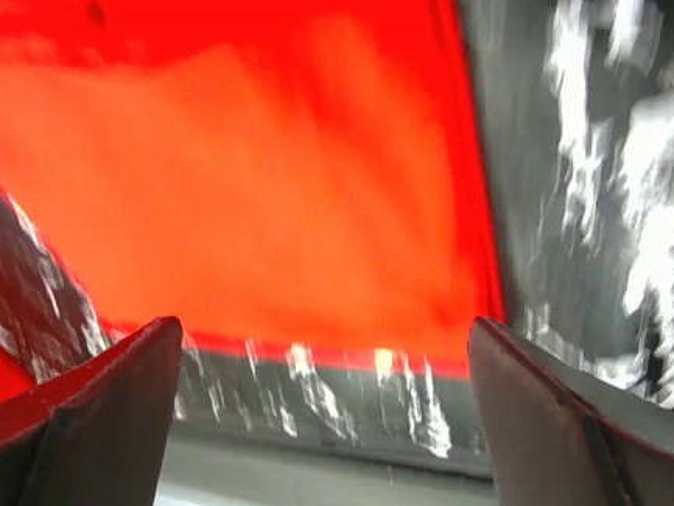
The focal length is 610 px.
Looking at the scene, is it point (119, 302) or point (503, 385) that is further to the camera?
point (119, 302)

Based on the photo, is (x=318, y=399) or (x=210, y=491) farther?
(x=210, y=491)

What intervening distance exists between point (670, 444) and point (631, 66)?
12.7cm

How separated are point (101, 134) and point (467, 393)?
0.695 ft

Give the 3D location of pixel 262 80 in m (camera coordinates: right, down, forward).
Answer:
(-0.025, -0.058, 0.204)

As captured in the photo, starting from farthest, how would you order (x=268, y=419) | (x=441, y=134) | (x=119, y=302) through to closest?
(x=268, y=419)
(x=119, y=302)
(x=441, y=134)

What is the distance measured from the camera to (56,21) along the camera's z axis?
21.8 centimetres

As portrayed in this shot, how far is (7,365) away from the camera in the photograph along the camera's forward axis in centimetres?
50.5

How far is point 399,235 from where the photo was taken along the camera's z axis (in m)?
0.234

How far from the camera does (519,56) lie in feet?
0.573

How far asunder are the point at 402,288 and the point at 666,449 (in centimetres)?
18.8

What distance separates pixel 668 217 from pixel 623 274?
0.031 m

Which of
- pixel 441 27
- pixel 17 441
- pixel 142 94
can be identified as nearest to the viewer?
pixel 17 441

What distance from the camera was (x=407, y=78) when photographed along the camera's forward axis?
0.187 metres

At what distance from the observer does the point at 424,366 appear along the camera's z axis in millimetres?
307

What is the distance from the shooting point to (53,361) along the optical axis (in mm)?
489

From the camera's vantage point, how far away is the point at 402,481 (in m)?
0.413

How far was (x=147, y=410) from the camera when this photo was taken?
121mm

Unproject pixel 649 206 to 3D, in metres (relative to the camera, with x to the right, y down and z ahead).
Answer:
(0.100, -0.015, 0.195)

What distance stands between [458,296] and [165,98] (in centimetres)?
13.8

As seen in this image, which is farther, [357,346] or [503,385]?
[357,346]

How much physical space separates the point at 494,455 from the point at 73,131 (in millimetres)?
213

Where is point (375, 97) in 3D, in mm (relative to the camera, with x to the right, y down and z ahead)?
(12, -50, 195)
